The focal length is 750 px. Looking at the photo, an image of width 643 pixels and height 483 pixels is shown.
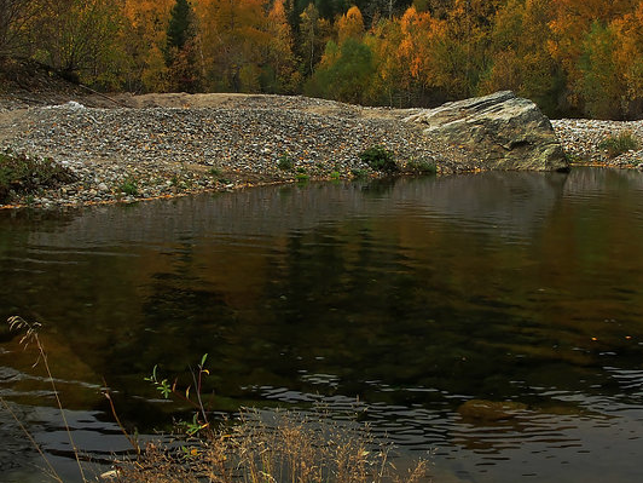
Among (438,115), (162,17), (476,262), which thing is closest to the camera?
(476,262)

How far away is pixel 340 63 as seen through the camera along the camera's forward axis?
65187mm

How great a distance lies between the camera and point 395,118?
118 feet

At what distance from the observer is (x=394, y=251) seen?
12084 mm

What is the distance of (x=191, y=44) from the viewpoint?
64.5 m

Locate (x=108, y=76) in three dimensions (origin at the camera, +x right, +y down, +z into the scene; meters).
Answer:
(-11.68, -9.06, 42.03)

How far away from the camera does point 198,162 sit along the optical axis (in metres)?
22.1

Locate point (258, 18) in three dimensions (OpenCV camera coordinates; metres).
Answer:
(-5.13, -18.26, 61.88)

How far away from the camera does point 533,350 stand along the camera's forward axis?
23.1 feet

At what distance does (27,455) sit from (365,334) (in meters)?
3.56

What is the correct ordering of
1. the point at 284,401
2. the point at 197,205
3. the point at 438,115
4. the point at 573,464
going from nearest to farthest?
1. the point at 573,464
2. the point at 284,401
3. the point at 197,205
4. the point at 438,115

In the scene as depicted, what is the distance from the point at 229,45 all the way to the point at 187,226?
50105mm

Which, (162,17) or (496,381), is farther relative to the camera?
(162,17)

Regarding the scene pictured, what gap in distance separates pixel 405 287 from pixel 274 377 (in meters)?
3.56

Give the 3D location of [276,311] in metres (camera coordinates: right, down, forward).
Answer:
(-0.50, 0.78, 8.47)

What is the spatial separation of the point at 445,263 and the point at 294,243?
277cm

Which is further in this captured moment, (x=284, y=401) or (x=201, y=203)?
(x=201, y=203)

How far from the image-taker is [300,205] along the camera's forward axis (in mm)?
17837

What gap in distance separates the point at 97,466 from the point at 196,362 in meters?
2.07

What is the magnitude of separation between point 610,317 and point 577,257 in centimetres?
358

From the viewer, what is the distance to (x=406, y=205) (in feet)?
59.8

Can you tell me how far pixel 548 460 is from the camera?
4.78 metres

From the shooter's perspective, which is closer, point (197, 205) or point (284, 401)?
point (284, 401)
